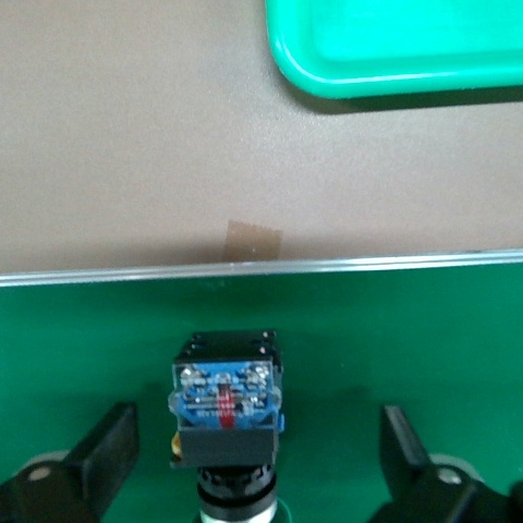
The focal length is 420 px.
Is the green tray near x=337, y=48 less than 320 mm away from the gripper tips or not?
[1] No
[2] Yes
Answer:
2
